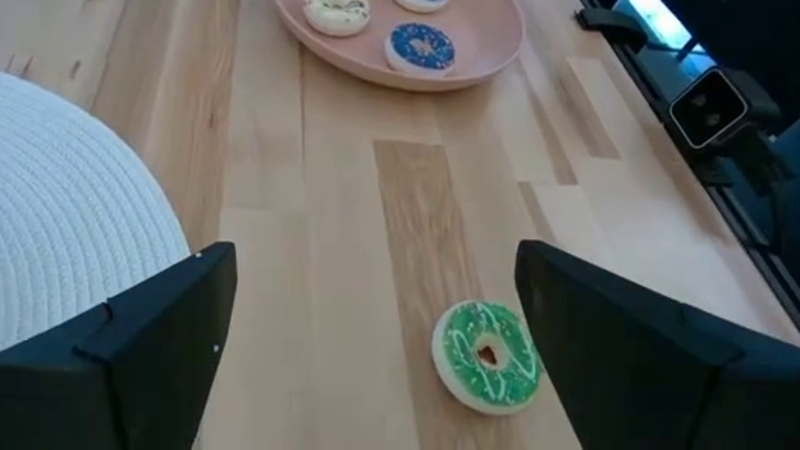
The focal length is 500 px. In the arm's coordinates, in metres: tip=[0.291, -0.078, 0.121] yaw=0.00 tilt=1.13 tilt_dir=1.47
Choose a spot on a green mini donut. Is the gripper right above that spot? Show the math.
Green mini donut: at (479, 327)
Spot straight below the gripper: (305, 434)
Offset right in the image ≈ 0.072 m
Offset up in the image ≈ 0.042 m
Image right, in the arm's axes = (cos(yaw), sin(yaw)) = (cos(0.00), sin(0.00)) = (1.000, 0.000)
Image up, in the arm's axes = (-sin(yaw), cos(yaw)) = (0.000, 1.000)
Move = offset right × image right + offset up × image up = 0.072 × (1.000, 0.000) + 0.042 × (0.000, 1.000) = (0.072, 0.042) m
Target = tip + move = (0.291, -0.078) + (0.072, 0.042) = (0.363, -0.036) m
Length of the move = √(0.072² + 0.042²) = 0.083 m
Lined up (within 0.02 m)? 0.083 ≥ 0.02, so no
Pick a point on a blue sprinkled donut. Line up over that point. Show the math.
Blue sprinkled donut: at (418, 43)
Spot straight below the gripper: (305, 434)
Offset right in the image ≈ 0.062 m
Offset up in the image ≈ 0.239 m
Image right, in the arm's axes = (cos(yaw), sin(yaw)) = (cos(0.00), sin(0.00)) = (1.000, 0.000)
Image up, in the arm's axes = (-sin(yaw), cos(yaw)) = (0.000, 1.000)
Move = offset right × image right + offset up × image up = 0.062 × (1.000, 0.000) + 0.239 × (0.000, 1.000) = (0.062, 0.239) m
Target = tip + move = (0.291, -0.078) + (0.062, 0.239) = (0.353, 0.161) m
Length of the move = √(0.062² + 0.239²) = 0.247 m
Lined up before the move (within 0.02 m)? 0.247 ≥ 0.02, so no
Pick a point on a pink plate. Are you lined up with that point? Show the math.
Pink plate: at (479, 17)
Spot straight below the gripper: (305, 434)
Offset right in the image ≈ 0.122 m
Offset up in the image ≈ 0.305 m
Image right, in the arm's axes = (cos(yaw), sin(yaw)) = (cos(0.00), sin(0.00)) = (1.000, 0.000)
Image up, in the arm's axes = (-sin(yaw), cos(yaw)) = (0.000, 1.000)
Move = offset right × image right + offset up × image up = 0.122 × (1.000, 0.000) + 0.305 × (0.000, 1.000) = (0.122, 0.305) m
Target = tip + move = (0.291, -0.078) + (0.122, 0.305) = (0.413, 0.227) m
Length of the move = √(0.122² + 0.305²) = 0.328 m
Lined up (within 0.02 m)? 0.328 ≥ 0.02, so no
